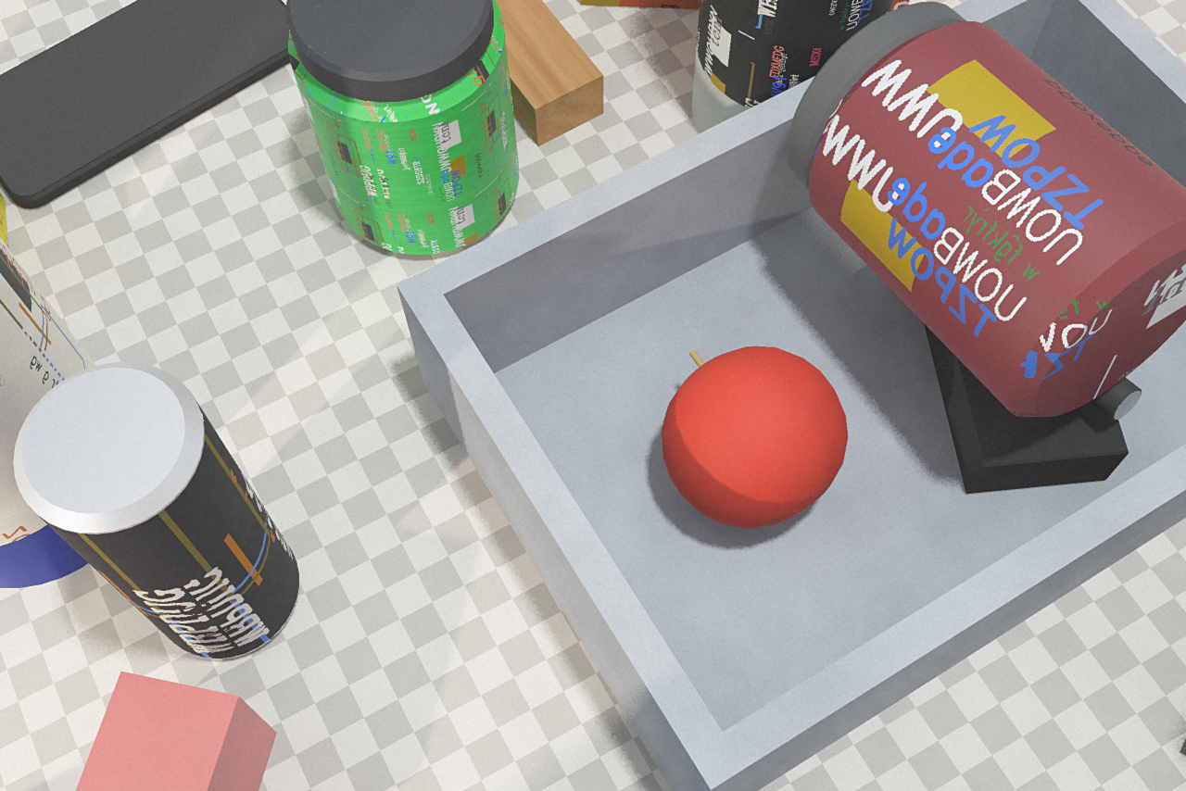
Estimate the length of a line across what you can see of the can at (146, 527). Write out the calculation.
True size ≈ 5.2 cm
Edge pixels: (101, 574), (226, 448)
Size in pixels = sqrt((226 - 101)^2 + (574 - 448)^2) = 177 px
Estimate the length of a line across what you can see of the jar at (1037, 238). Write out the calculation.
True size ≈ 14.9 cm
Edge pixels: (847, 41), (1151, 355)
Size in pixels = sqrt((1151 - 847)^2 + (355 - 41)^2) = 437 px
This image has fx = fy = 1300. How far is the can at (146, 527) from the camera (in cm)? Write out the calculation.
Distance from the camera = focal length * true size / size in pixels = 1300 * 5.2 / 177 = 38.2 cm
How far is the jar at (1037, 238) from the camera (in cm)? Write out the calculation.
Distance from the camera = focal length * true size / size in pixels = 1300 * 14.9 / 437 = 44.3 cm
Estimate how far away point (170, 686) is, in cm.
41.2
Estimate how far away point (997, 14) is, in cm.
50.5
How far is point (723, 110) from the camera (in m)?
0.542
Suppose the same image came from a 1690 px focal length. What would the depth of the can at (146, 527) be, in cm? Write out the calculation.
Distance from the camera = focal length * true size / size in pixels = 1690 * 5.2 / 177 = 49.6 cm
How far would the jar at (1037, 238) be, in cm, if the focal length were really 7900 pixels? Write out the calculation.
Distance from the camera = focal length * true size / size in pixels = 7900 * 14.9 / 437 = 269.4 cm
